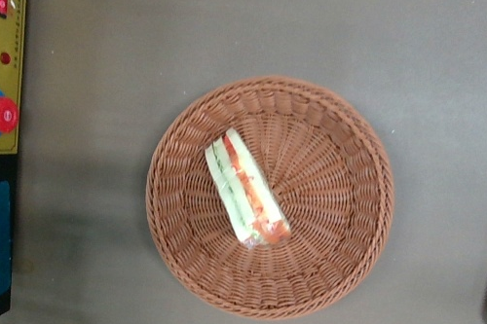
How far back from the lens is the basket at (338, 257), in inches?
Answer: 19.1 inches
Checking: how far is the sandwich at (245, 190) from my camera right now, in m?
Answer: 0.405 meters
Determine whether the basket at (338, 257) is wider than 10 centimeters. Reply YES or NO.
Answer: YES
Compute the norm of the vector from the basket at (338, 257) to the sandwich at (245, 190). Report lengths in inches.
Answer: 6.5 inches
